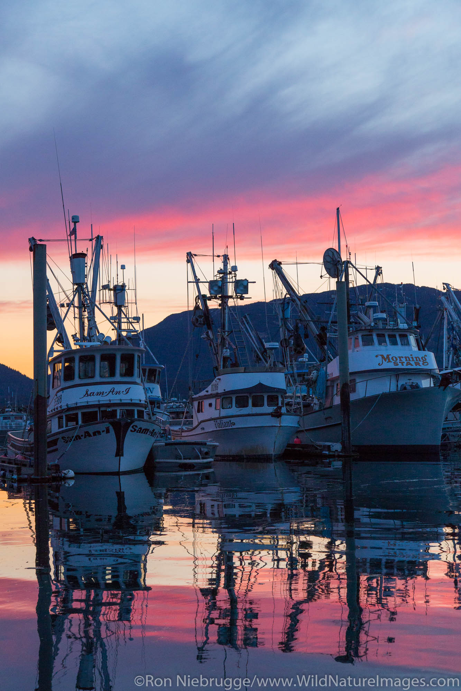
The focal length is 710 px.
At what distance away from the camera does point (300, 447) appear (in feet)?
154

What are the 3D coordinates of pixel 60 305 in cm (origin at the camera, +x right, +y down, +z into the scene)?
(-1064, -248, 4441)

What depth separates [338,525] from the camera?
1559cm

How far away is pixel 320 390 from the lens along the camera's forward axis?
51.5m

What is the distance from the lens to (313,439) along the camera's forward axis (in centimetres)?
5228

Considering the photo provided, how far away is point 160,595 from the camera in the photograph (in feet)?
31.2

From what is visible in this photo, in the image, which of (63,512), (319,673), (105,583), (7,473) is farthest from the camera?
(7,473)

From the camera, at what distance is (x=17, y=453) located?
127ft

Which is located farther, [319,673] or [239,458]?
[239,458]

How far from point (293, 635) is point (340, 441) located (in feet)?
137

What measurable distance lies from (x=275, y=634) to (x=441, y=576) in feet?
12.1

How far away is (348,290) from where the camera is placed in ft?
151

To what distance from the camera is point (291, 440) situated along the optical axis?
182 ft

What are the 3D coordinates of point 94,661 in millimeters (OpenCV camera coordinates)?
(-1327, 3092, 6922)

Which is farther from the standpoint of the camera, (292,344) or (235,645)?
(292,344)

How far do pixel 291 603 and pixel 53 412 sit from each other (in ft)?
90.0

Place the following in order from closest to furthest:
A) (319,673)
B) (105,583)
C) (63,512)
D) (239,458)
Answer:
1. (319,673)
2. (105,583)
3. (63,512)
4. (239,458)

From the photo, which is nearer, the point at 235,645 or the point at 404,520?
the point at 235,645

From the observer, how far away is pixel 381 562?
11.3 metres

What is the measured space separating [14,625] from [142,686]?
2.45 meters

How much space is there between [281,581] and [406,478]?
65.0 ft

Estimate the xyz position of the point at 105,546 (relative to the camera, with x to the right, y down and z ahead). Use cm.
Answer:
(-238, 383, 1352)

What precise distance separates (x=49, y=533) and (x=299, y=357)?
52.5m
